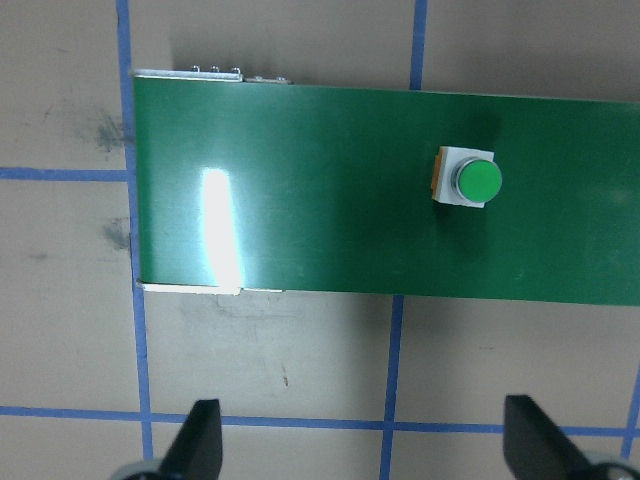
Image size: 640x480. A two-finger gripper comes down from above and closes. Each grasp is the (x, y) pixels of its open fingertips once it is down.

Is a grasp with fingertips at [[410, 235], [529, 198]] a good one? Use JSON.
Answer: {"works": false, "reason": "slips"}

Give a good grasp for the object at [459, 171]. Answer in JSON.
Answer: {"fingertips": [[400, 191], [523, 159]]}

